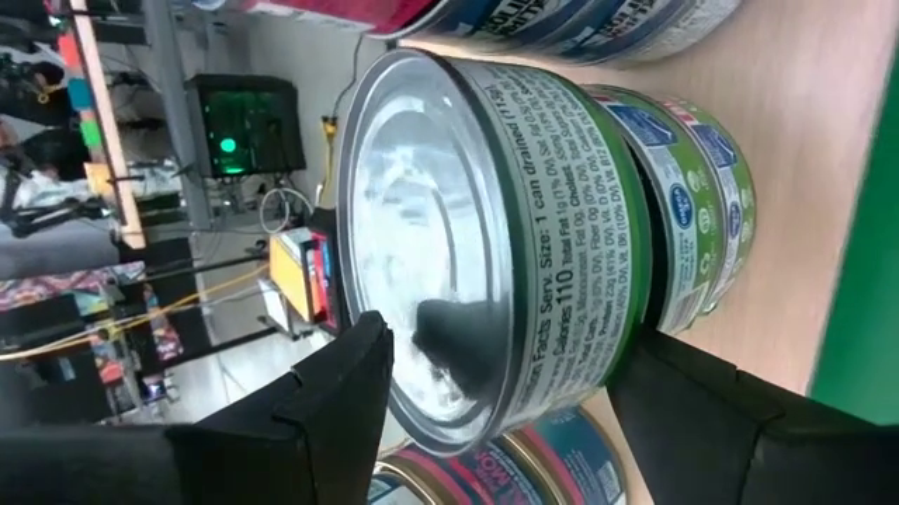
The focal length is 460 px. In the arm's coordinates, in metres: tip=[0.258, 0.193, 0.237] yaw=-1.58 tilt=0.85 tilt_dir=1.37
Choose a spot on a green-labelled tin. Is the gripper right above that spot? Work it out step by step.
Green-labelled tin: pixel (562, 226)
Spot straight below the gripper: (495, 336)
Gap right in the image ~ 0.026 m
Gap up in the image ~ 0.030 m
Image right, in the arm's axes = (cos(yaw), sin(yaw)) = (cos(-1.58), sin(-1.58)) = (-0.009, -1.000)
Image up, in the arm's axes = (-sin(yaw), cos(yaw)) = (1.000, -0.009)
Move = gap right * image right + gap up * image up = 0.026 * (-0.009, -1.000) + 0.030 * (1.000, -0.009) = (0.030, -0.026) m
New position = tip + move = (0.258, 0.193) + (0.030, -0.026) = (0.288, 0.167) m
Length of the move = sqrt(0.030**2 + (-0.026)**2) = 0.040 m
Lined up (within 0.02 m)? 0.040 >= 0.02, so no
